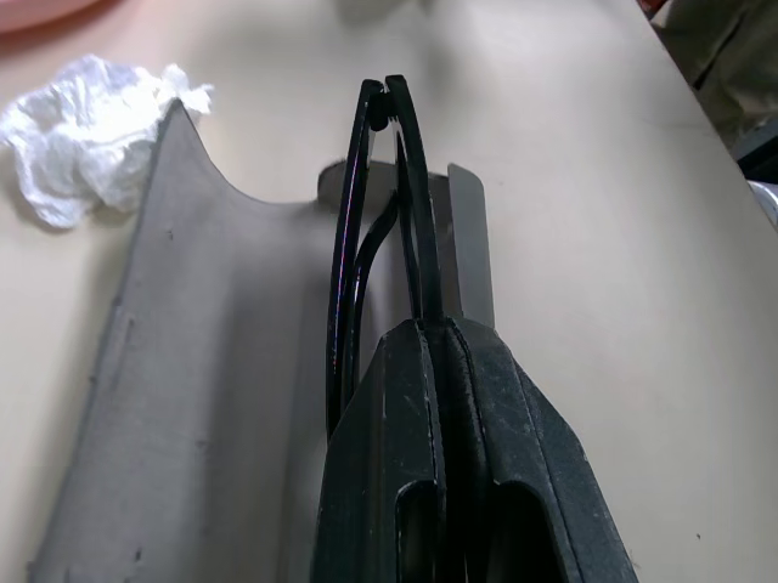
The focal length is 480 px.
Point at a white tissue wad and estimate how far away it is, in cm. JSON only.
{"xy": [79, 134], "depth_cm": 15.7}
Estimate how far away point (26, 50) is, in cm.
20.4
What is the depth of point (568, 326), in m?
0.179
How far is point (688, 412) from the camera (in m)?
0.170
